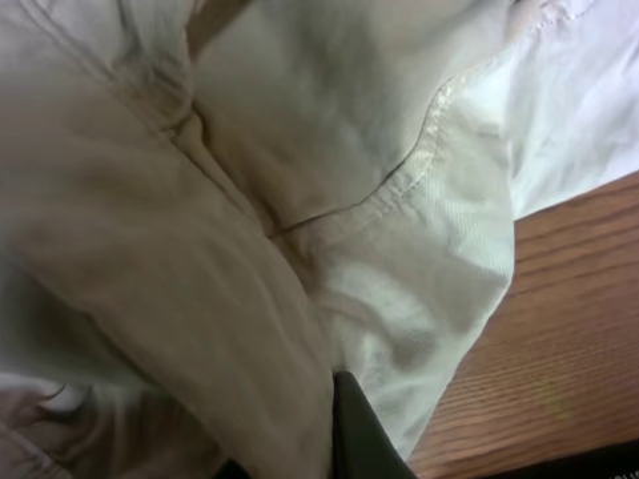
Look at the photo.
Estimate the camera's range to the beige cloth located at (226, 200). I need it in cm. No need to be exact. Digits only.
15
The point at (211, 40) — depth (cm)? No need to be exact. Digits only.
14
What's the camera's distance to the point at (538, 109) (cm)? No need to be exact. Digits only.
17
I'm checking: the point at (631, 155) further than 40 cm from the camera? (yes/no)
no
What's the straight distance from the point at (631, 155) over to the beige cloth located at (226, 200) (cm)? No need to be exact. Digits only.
17
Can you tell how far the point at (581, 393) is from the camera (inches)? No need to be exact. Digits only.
10
